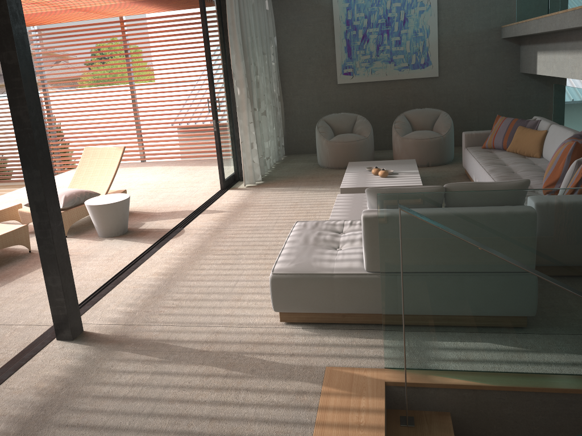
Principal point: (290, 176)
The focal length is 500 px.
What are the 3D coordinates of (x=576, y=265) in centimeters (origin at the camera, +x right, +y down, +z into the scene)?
(137, 43, 241)

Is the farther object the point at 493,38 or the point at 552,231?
the point at 493,38

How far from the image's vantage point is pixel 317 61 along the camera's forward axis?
350 inches

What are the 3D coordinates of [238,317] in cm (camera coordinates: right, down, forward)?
(-36, 96, 342)

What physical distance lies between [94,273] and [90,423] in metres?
2.14

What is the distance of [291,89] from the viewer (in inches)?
357

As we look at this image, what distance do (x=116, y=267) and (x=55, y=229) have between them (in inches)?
58.4

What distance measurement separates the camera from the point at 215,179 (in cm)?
786

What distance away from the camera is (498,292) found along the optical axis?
2.51 metres

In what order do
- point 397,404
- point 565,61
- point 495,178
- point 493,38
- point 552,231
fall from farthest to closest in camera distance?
1. point 493,38
2. point 565,61
3. point 495,178
4. point 397,404
5. point 552,231

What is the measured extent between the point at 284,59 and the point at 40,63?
496cm

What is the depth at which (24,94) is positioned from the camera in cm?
294

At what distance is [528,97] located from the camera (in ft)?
27.6

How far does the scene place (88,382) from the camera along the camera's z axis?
9.25 ft

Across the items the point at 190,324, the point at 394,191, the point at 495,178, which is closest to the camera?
the point at 394,191

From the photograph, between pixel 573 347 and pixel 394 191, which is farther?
pixel 394 191

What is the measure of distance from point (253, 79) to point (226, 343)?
4.82 metres

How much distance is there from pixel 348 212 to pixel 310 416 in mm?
2484

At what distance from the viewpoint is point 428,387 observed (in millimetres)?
2575

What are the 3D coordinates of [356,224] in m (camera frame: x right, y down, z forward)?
(0.50, 0.37, 3.86)

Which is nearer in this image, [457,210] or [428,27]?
[457,210]

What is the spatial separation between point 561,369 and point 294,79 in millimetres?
7155

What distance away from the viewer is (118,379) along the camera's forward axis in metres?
2.82
